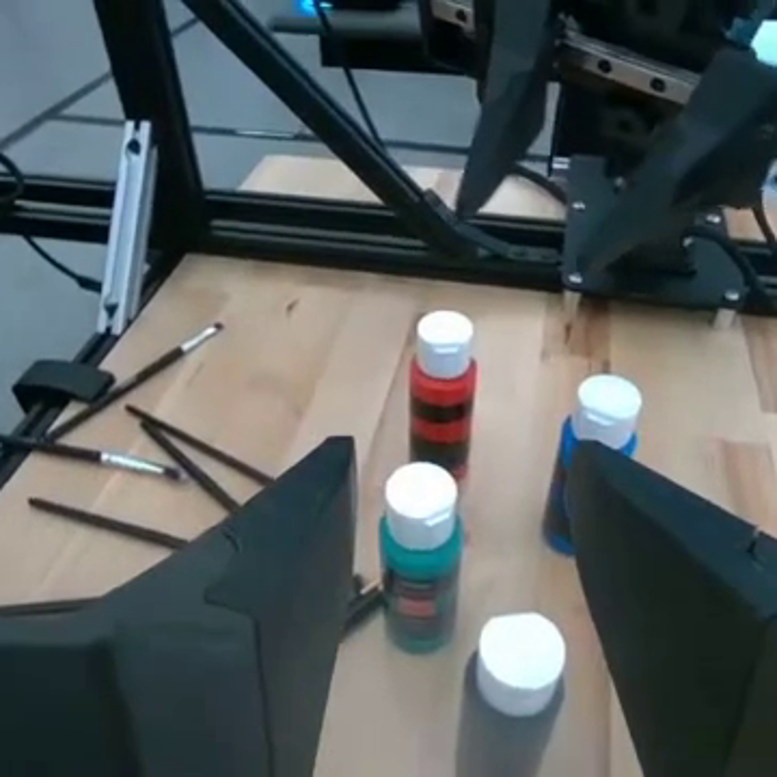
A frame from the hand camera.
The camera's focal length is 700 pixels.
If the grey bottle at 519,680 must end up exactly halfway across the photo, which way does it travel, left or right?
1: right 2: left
2: left
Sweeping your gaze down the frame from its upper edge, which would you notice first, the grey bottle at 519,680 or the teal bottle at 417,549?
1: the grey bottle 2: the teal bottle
2: the teal bottle
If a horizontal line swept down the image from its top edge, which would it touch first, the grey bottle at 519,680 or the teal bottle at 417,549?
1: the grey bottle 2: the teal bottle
2: the teal bottle
